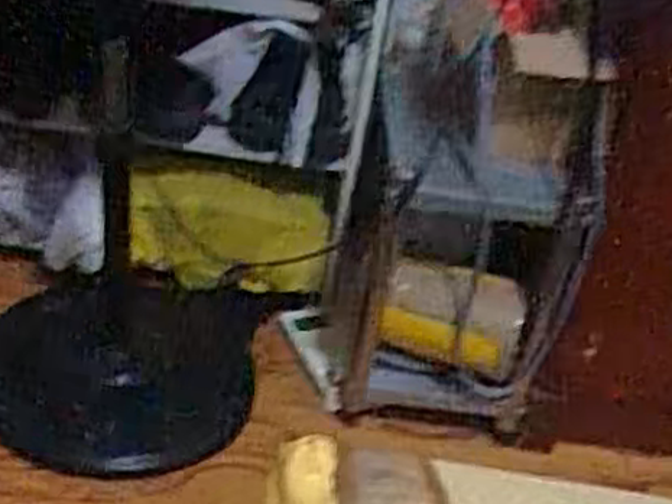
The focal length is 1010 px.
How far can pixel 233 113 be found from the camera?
1433 mm

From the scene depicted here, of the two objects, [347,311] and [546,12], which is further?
[347,311]

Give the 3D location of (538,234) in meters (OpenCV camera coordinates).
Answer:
(0.243, -0.022, 1.272)

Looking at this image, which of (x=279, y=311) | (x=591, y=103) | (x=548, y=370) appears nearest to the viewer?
(x=591, y=103)

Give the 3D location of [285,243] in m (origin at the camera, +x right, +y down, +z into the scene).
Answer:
(-0.077, -0.013, 1.484)

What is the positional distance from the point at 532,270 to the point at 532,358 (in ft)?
0.407

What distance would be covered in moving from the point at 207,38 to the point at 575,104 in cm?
49.9

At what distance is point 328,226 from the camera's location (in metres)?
1.468

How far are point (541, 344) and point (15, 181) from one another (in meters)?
0.756

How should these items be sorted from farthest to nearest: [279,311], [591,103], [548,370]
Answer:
[279,311], [548,370], [591,103]

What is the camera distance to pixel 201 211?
4.865ft

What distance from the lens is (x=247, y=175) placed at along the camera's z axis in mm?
1465

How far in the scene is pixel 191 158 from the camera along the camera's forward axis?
1.477 metres

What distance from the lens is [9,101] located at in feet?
4.477

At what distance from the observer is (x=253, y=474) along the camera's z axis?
49.49 inches

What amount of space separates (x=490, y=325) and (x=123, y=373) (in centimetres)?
55.7

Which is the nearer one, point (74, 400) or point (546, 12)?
point (546, 12)

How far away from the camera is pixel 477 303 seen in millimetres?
1339

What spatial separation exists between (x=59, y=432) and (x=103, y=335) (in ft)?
0.514

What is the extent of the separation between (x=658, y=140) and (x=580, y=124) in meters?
0.088

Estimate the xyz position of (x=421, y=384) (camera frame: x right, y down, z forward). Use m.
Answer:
(0.111, 0.179, 1.393)

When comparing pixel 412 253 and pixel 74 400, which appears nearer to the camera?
pixel 412 253

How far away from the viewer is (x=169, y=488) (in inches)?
48.75
